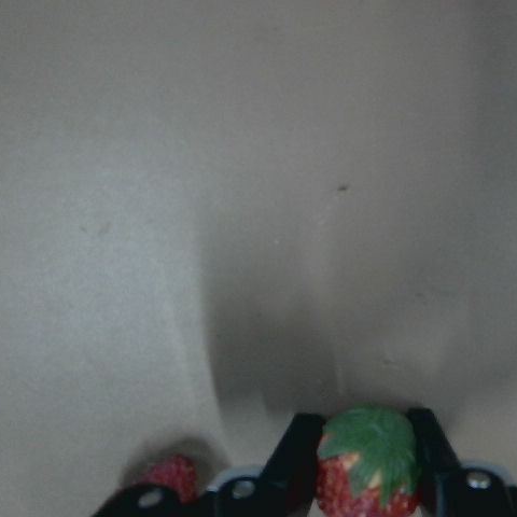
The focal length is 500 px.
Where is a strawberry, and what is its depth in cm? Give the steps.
Position in the image: (368, 473)
Edges: (319, 461), (416, 461)
Size in pixels = 416 - 319 = 97 px
True size ≈ 2.6 cm
Depth = focal length · true size / size in pixels = 500 · 2.6 / 97 = 13.4 cm
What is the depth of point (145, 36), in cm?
11.0
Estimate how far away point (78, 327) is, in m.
0.131
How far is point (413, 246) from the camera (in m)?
0.134
